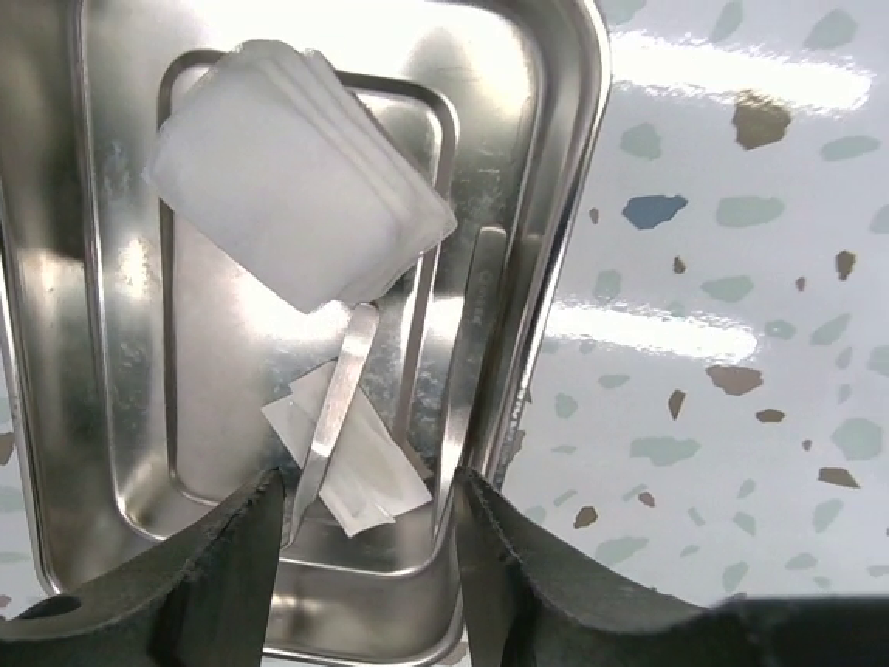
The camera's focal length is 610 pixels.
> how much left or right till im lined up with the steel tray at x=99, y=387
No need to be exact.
11 centimetres left or so.
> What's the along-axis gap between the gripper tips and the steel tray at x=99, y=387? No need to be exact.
7 centimetres more.
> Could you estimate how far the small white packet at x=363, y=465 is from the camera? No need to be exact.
The depth is 24 centimetres.
